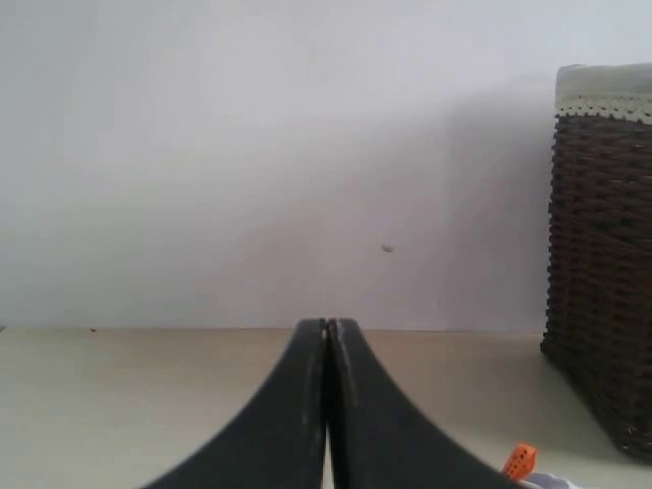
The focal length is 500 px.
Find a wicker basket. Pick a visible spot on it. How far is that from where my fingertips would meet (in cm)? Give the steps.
Where the fingertips would meet: pixel (330, 355), depth ≈ 12.0 cm
Wicker basket: pixel (603, 265), depth ≈ 50.6 cm
Ahead = object depth - fingertip depth = 50.6 - 12.0 = 38.6 cm
Right of the fingertips ≈ 27.8 cm
Down from the fingertips ≈ 1.2 cm
Straight-line distance = √(ahead² + right² + down²) = √(38.6² + 27.8² + 1.2²) = 47.6 cm
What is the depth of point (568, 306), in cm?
58.6
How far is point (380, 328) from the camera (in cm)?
71.9
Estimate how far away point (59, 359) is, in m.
0.619
